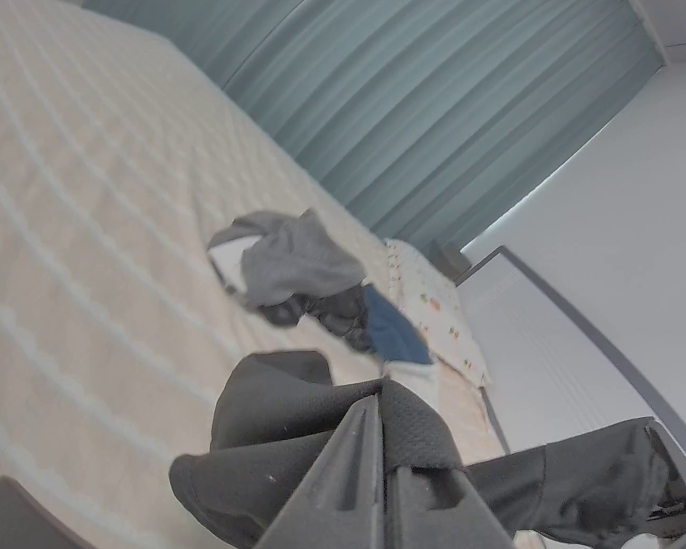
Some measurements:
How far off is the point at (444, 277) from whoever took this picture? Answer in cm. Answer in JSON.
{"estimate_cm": 129.5}
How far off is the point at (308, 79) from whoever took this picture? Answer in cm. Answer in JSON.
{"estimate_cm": 127.8}
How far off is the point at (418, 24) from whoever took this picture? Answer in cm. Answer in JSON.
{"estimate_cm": 107.8}
